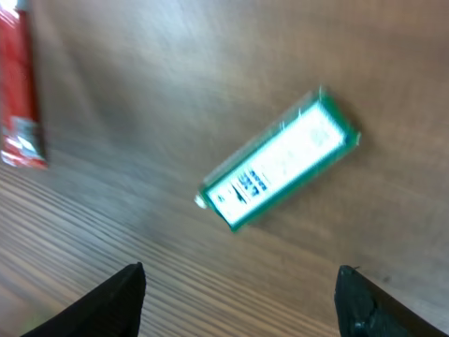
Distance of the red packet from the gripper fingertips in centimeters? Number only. 24.1
